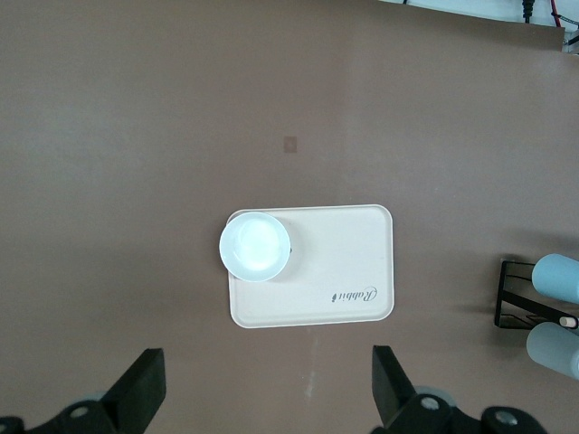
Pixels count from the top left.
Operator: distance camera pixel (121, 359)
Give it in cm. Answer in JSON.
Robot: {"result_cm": 64.5}
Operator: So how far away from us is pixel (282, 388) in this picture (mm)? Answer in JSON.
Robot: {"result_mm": 666}
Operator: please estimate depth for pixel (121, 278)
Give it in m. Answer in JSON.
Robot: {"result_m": 0.637}
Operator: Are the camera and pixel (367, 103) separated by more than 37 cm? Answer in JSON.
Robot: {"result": true}
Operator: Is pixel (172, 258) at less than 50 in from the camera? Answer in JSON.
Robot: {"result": true}
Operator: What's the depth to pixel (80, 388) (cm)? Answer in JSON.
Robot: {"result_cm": 64.3}
